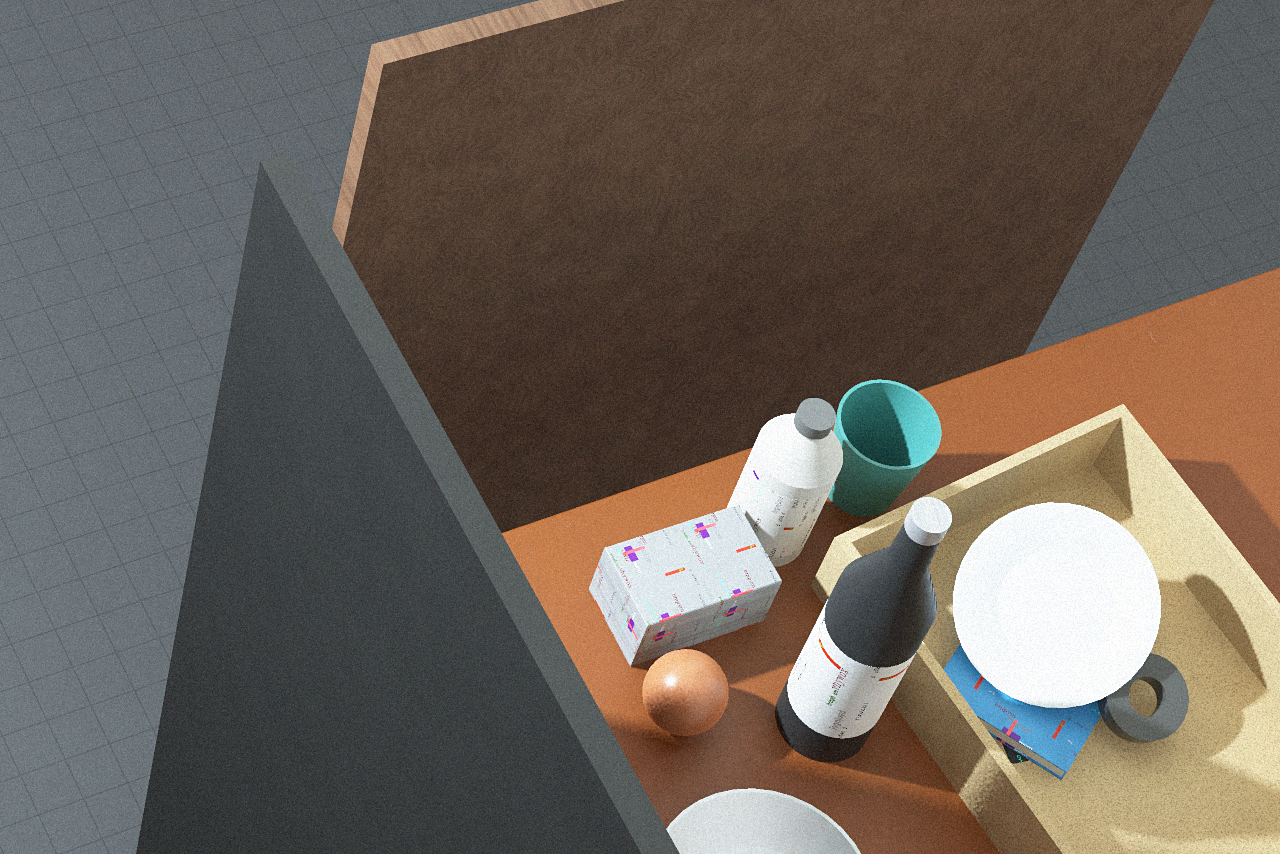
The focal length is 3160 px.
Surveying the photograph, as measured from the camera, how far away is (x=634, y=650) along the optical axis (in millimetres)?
2433

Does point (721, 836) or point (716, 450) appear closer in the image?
point (721, 836)

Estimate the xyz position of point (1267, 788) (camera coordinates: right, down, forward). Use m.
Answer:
(0.498, 0.287, 2.508)

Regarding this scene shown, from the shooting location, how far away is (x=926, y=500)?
87.52 inches

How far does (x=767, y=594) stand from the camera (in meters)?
2.46

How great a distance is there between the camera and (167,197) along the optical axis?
339.1cm

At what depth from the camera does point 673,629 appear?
2428 millimetres

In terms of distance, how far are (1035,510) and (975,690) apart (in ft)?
0.50

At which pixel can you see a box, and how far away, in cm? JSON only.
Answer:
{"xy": [684, 584], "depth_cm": 242.7}

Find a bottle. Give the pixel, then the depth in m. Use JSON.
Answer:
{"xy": [863, 641], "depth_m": 2.295}

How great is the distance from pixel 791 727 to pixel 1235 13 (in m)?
1.75

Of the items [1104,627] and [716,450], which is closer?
[1104,627]

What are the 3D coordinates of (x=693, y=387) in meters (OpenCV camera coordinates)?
(0.051, -0.038, 3.001)

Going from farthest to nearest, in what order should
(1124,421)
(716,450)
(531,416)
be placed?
(716,450), (531,416), (1124,421)

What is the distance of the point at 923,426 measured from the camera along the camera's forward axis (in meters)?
2.55

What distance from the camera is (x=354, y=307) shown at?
187.5 centimetres

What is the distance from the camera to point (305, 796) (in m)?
2.22

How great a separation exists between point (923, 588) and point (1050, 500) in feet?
1.24

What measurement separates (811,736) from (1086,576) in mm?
270
